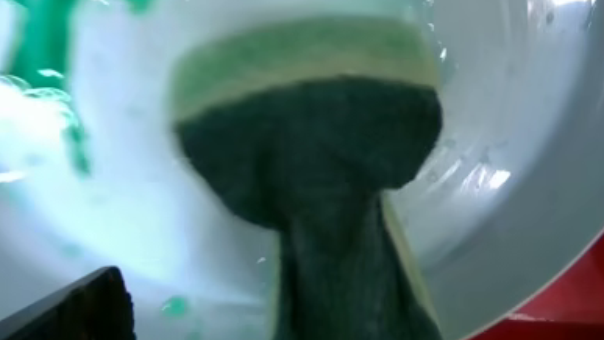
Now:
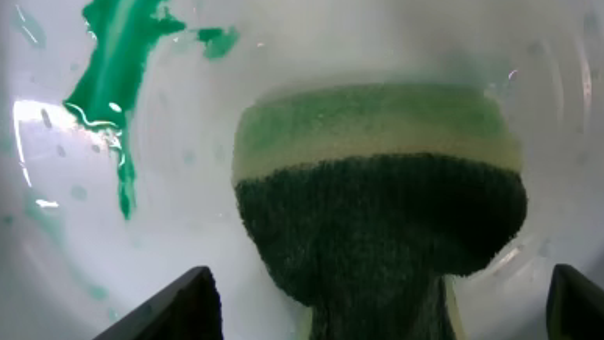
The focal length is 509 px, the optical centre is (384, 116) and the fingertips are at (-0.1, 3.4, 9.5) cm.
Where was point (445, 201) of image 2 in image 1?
[367, 120]
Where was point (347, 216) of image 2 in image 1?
[278, 142]
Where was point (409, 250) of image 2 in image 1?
[341, 168]
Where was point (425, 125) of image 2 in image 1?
[340, 51]
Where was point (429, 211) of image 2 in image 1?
[353, 130]
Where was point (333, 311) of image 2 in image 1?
[291, 230]
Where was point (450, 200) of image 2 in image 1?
[371, 118]
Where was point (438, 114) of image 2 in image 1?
[353, 40]
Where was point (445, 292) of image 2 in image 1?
[382, 205]
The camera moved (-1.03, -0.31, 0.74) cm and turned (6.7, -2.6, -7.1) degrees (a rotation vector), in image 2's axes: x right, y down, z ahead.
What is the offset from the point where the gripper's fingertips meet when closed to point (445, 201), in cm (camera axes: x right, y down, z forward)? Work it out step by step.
In image 1: (367, 120)
Lens distortion: small
With the camera's turn undone = (367, 120) rotated by (-6.7, 2.6, 7.1) degrees = (386, 179)
Shift in x = 386 - 445 = -59 px
Pixels from centre = 386 - 384 = 2 px
Depth = (focal length × move right - pixels from centre × move ahead) / shift = (509 × (-1.03) - 2 × 0.74) / (-59) = (-524.27 - 1.48) / (-59) = -525.75 / (-59) = 8.9 cm
Right of the camera = (x - centre x) × depth / focal length = (445 - 384) × 8.9 / 509 = 1.1 cm
Down from the camera = (y - centre y) × depth / focal length = (201 - 116) × 8.9 / 509 = 1.5 cm
From the fingertips = (right, down, depth) - fingertips = (1.1, 1.5, 8.9) - (-0.1, 3.4, 9.5) = (1.2, -1.9, -0.6) cm
Would the fingertips close on that exact spot? no
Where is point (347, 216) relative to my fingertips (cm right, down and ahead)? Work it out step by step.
In image 1: (278, 142)
Lens distortion: small
With the camera's turn undone = (278, 142) rotated by (-6.7, 2.6, 7.1) degrees = (295, 190)
Shift in x = 295 - 347 = -52 px
Pixels from centre = 295 - 384 = -89 px
Depth = (focal length × move right - pixels from centre × move ahead) / shift = (509 × (-1.03) - (-89) × 0.74) / (-52) = (-524.27 - (-65.86)) / (-52) = -458.41 / (-52) = 8.8 cm
Right of the camera = (x - centre x) × depth / focal length = (347 - 384) × 8.8 / 509 = -0.6 cm
Down from the camera = (y - centre y) × depth / focal length = (216 - 116) × 8.8 / 509 = 1.7 cm
From the fingertips = (right, down, depth) - fingertips = (-0.6, 1.7, 8.8) - (-0.1, 3.4, 9.5) = (-0.5, -1.7, -0.7) cm
Would the fingertips close on that exact spot? maybe
